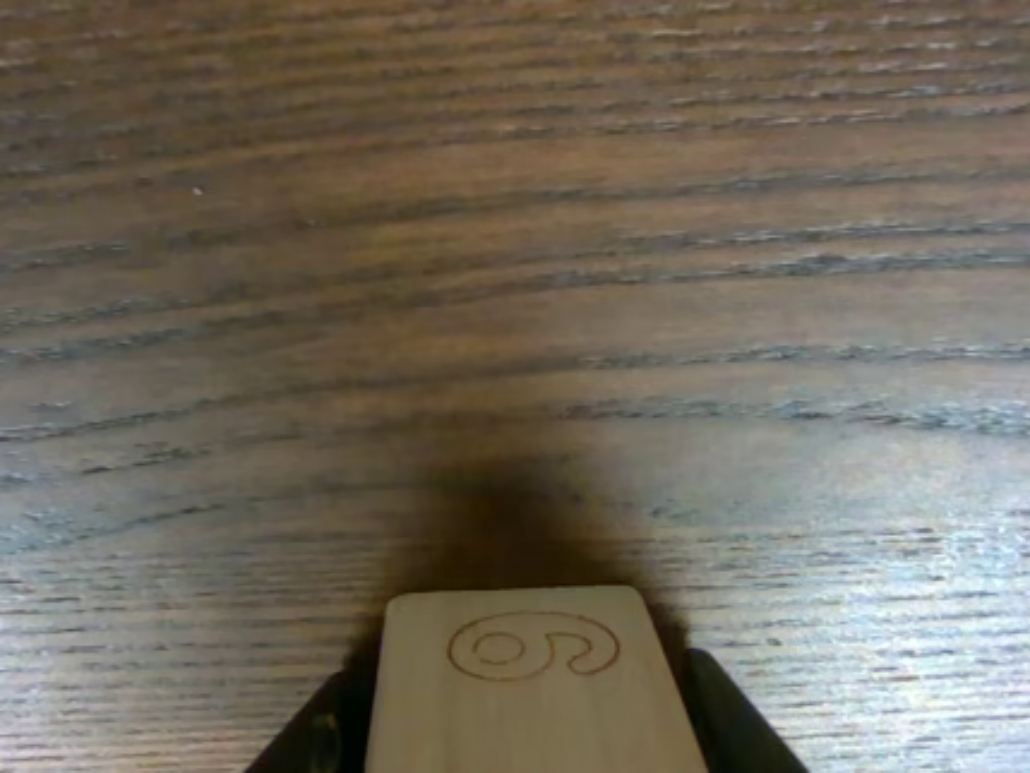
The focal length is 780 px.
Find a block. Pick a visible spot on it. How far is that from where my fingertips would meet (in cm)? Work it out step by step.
Where the fingertips would meet: pixel (493, 710), depth ≈ 9.5 cm
Block: pixel (534, 757), depth ≈ 7.2 cm
Ahead = object depth − fingertip depth = 7.2 − 9.5 = -2.3 cm
Right of the fingertips ≈ 0.4 cm
Down from the fingertips ≈ -0.4 cm
Distance = √(ahead² + right² + down²) = √((-2.3)² + 0.4² + (-0.4)²) = 2.4 cm
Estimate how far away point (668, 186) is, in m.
0.076
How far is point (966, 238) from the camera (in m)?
0.079
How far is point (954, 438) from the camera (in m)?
0.088
